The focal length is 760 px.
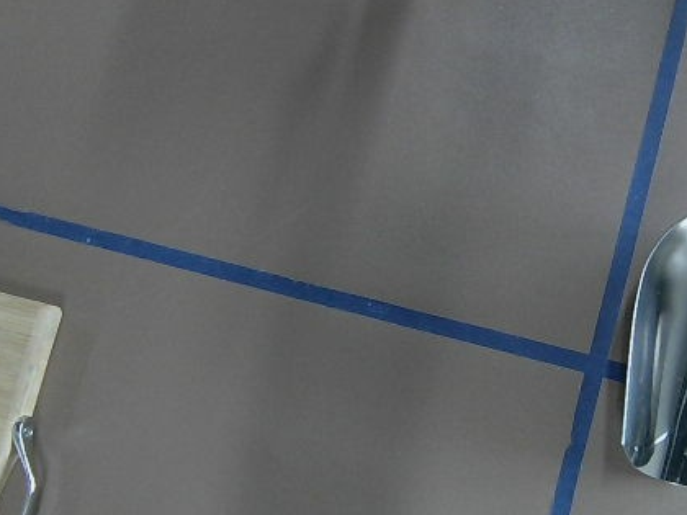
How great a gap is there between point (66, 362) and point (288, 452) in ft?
0.437

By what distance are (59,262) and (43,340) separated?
0.150 ft

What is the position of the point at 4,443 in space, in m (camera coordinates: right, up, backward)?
(-0.179, -0.099, -0.414)

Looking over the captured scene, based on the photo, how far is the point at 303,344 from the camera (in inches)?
16.29

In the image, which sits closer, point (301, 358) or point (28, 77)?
point (301, 358)

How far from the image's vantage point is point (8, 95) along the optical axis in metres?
0.461

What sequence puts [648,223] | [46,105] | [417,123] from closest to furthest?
[648,223]
[417,123]
[46,105]

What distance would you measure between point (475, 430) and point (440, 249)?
0.100 m

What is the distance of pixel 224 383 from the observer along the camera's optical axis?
416 millimetres

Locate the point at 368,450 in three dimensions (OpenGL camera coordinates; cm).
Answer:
(1.3, -10.3, -39.9)

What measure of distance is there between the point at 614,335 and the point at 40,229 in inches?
12.74

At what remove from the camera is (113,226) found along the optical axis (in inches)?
17.30

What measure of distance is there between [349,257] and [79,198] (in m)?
0.157

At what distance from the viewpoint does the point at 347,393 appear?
1.332ft

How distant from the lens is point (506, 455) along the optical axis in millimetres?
389

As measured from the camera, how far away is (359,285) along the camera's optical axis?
0.415m

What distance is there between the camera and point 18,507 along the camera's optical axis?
1.366ft

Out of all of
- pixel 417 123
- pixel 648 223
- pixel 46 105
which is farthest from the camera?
pixel 46 105

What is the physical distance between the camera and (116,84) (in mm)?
454

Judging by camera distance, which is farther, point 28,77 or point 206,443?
point 28,77

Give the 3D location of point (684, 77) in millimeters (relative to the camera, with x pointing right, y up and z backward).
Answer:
(189, 100, -410)

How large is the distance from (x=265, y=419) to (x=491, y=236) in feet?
0.518
